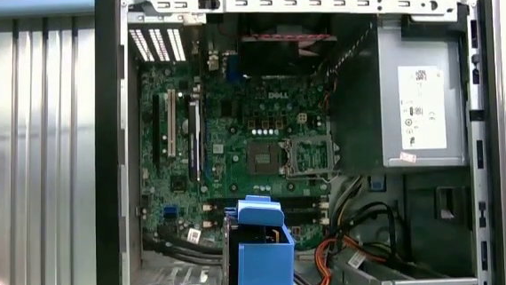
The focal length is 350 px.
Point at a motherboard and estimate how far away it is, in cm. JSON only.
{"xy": [227, 135], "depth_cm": 46.1}
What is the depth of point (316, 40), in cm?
32.6
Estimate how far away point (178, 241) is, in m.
0.386
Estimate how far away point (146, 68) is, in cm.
45.9
